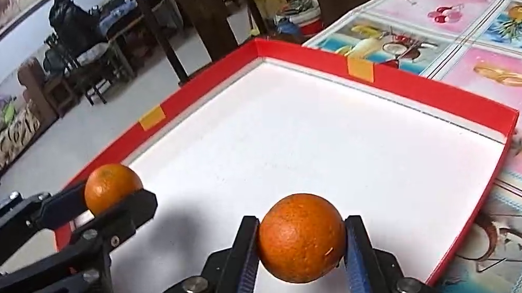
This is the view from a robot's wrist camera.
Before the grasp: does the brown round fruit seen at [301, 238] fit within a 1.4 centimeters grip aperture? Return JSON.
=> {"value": false}
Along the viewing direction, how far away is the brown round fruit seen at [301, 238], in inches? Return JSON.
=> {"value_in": 3.9}
